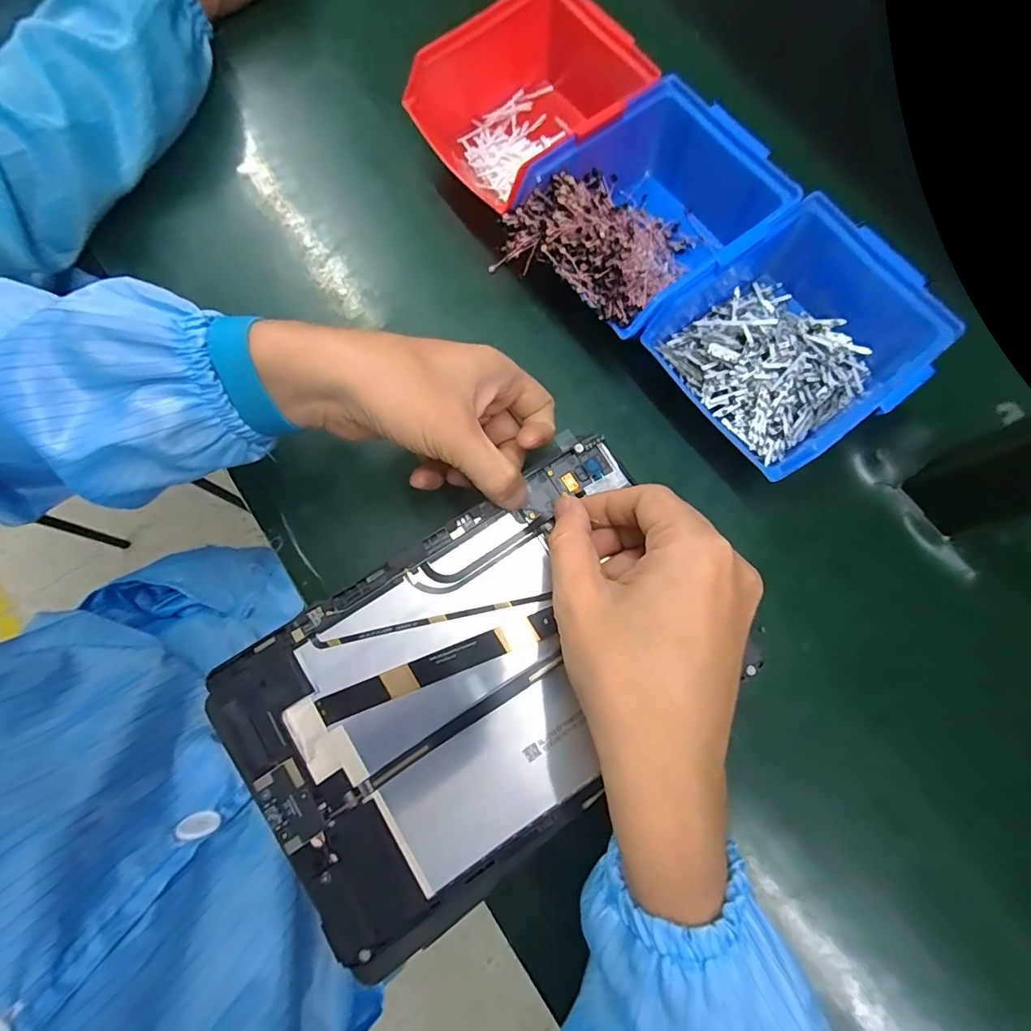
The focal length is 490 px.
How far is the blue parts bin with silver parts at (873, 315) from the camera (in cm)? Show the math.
Opposite edges: (708, 419), (902, 258)
Actual size ≈ 15.8 cm
Apparent size = sqrt((902 - 708)^2 + (419 - 258)^2) = 252 px
Depth = focal length * actual size / apparent size = 490 * 15.8 / 252 = 30.7 cm
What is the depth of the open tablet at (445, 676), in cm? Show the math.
Opposite edges: (227, 756), (630, 484)
Actual size ≈ 24.1 cm
Apparent size = sqrt((630 - 227)^2 + (756 - 484)^2) = 486 px
Depth = focal length * actual size / apparent size = 490 * 24.1 / 486 = 24.3 cm
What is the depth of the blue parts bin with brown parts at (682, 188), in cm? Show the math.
Opposite edges: (611, 328), (796, 184)
Actual size ≈ 15.5 cm
Apparent size = sqrt((796 - 611)^2 + (328 - 184)^2) = 234 px
Depth = focal length * actual size / apparent size = 490 * 15.5 / 234 = 32.5 cm
